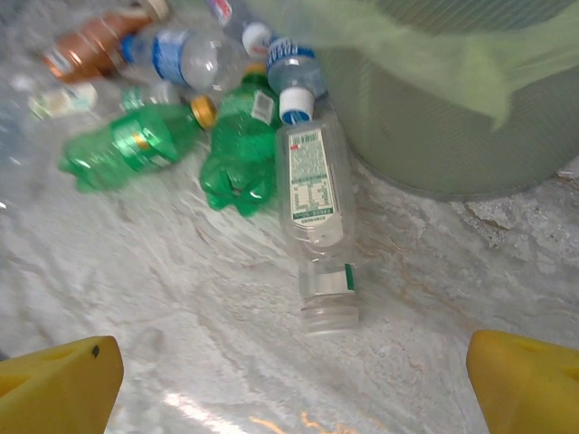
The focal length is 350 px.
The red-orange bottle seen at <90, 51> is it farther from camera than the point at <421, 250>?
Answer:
Yes.
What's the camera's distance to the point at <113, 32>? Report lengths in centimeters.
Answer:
41.6 cm from the camera.
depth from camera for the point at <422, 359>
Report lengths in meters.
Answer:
About 0.252 m.
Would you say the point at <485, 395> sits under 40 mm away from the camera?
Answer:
No.
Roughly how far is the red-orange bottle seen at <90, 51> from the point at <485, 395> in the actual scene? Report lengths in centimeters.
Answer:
I get 48.8 cm.
